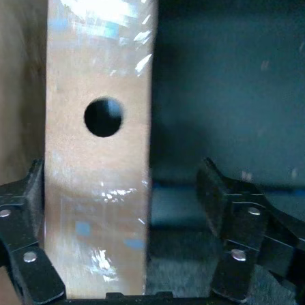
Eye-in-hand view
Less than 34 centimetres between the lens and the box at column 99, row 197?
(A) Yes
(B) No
A
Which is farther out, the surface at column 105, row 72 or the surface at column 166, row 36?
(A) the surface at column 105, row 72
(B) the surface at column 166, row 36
B
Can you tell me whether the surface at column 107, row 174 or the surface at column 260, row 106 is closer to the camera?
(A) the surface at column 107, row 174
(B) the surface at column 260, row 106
A
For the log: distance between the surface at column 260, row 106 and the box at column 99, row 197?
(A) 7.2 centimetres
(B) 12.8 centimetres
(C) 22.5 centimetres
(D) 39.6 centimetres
C
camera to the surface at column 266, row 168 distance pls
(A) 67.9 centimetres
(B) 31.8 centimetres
B
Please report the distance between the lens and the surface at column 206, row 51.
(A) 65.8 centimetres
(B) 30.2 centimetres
B
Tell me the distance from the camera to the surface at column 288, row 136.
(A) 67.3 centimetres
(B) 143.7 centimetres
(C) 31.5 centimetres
C
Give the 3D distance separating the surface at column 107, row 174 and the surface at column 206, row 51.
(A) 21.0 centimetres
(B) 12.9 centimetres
A
